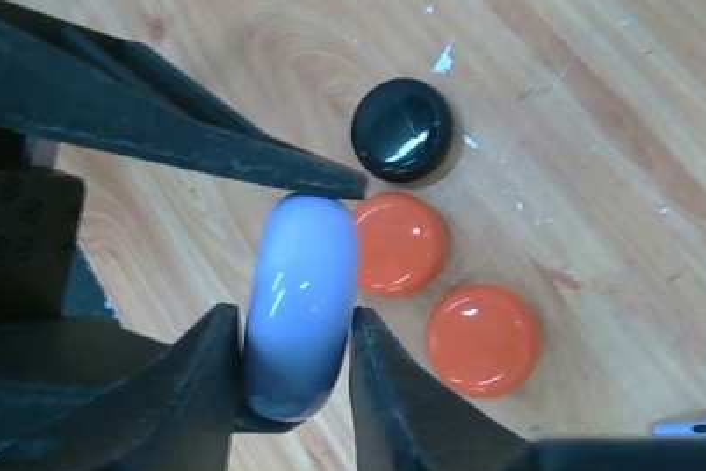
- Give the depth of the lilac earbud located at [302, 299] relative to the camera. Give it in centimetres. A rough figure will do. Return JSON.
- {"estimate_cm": 13}
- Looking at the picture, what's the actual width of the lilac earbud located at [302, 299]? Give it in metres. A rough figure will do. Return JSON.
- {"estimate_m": 0.02}
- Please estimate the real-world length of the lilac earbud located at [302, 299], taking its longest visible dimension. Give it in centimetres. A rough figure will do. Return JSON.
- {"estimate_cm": 5}
